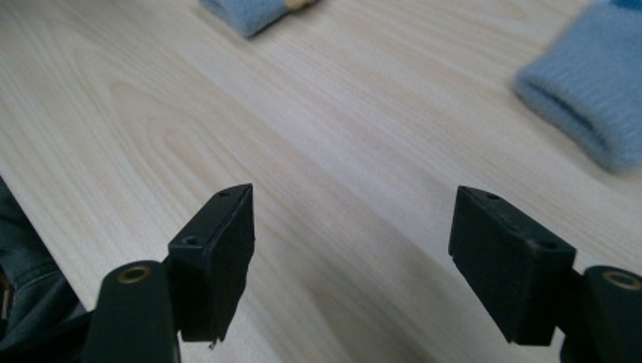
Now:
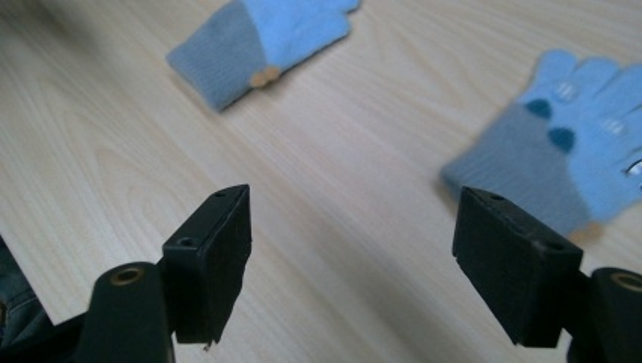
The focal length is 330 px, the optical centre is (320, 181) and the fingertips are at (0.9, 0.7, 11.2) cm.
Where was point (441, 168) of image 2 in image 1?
[515, 73]
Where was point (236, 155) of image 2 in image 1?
[272, 80]
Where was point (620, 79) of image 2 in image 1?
out of view
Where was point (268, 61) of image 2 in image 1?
out of view
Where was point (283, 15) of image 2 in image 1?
out of view
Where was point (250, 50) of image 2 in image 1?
out of view
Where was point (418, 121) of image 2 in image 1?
[477, 35]
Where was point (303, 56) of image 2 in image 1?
out of view
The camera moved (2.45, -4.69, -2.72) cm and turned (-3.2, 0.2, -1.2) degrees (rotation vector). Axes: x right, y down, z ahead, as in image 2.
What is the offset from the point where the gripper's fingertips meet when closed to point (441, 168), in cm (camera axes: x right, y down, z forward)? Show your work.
Match in image 1: (515, 73)
Lens distortion: small
Corrected for the turn = (515, 73) rotated by (3.2, -0.2, 1.2) degrees = (520, 57)
Shift in y = 57 - 168 = -111 px
Pixels from centre = 57 - 181 = -124 px
Depth = (focal length * move down - pixels from centre * move ahead) / shift = (330 * (-4.69) - (-124) * (-2.72)) / (-111) = (-1547.7 - 337.28) / (-111) = -1884.98 / (-111) = 17.0 cm
Right of the camera = (x - centre x) * depth / focal length = (441 - 320) * 17.0 / 330 = 6.2 cm
Down from the camera = (y - centre y) * depth / focal length = (168 - 181) * 17.0 / 330 = -0.7 cm
Offset = (right, down, depth) - fingertips = (6.2, -0.7, 17.0) - (0.9, 0.7, 11.2) = (5.3, -1.4, 5.8) cm
Between the fingers? no
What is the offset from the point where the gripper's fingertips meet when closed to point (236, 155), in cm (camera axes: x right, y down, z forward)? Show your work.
Match in image 1: (272, 80)
Lens distortion: small
Corrected for the turn = (272, 80) rotated by (3.2, -0.2, 1.2) degrees = (272, 58)
Shift in y = 58 - 155 = -97 px
Pixels from centre = 58 - 181 = -123 px
Depth = (focal length * move down - pixels from centre * move ahead) / shift = (330 * (-4.69) - (-123) * (-2.72)) / (-97) = (-1547.7 - 334.56) / (-97) = -1882.26 / (-97) = 19.4 cm
Right of the camera = (x - centre x) * depth / focal length = (236 - 320) * 19.4 / 330 = -4.9 cm
Down from the camera = (y - centre y) * depth / focal length = (155 - 181) * 19.4 / 330 = -1.5 cm
Offset = (right, down, depth) - fingertips = (-4.9, -1.5, 19.4) - (0.9, 0.7, 11.2) = (-5.8, -2.2, 8.2) cm
Between the fingers? no
